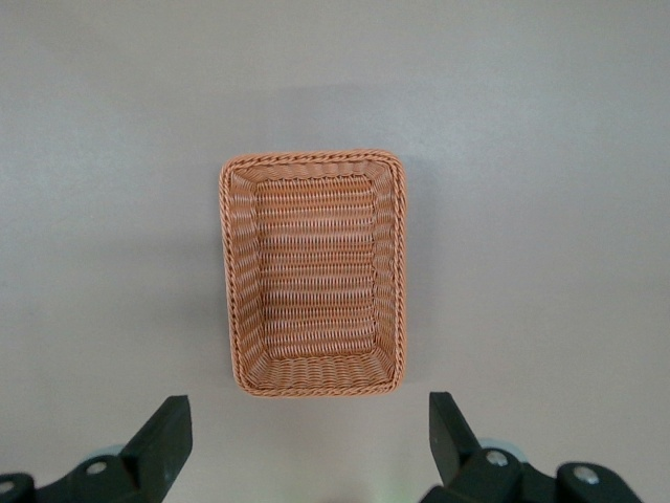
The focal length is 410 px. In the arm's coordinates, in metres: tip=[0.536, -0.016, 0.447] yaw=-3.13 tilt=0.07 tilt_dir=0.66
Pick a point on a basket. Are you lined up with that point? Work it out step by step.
Basket: at (312, 220)
Spot straight below the gripper: (344, 245)
Error right in the image ≈ -0.047 m
Error up in the image ≈ 0.038 m
Image right, in the arm's axes = (cos(yaw), sin(yaw)) = (cos(-3.13), sin(-3.13)) = (-1.000, -0.012)
Image up, in the arm's axes = (-sin(yaw), cos(yaw)) = (0.012, -1.000)
Move = error right × image right + error up × image up = -0.047 × (-1.000, -0.012) + 0.038 × (0.012, -1.000) = (0.047, -0.037) m
Target = tip + move = (0.536, -0.016) + (0.047, -0.037) = (0.583, -0.053) m
Length of the move = √(0.047² + (-0.037)²) = 0.060 m
Lined up (within 0.02 m)? 0.060 ≥ 0.02, so no
